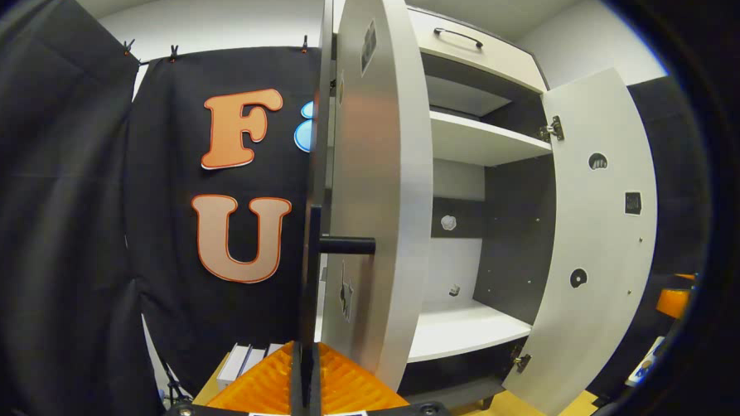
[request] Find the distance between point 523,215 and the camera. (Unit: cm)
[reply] ~62.9 cm
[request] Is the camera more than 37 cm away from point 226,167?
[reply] yes
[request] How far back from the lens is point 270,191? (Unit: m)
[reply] ~0.780 m
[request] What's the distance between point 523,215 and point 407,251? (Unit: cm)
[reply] ~65.7 cm
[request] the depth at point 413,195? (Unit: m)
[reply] ~0.112 m
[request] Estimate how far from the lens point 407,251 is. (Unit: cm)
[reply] ~10.9 cm
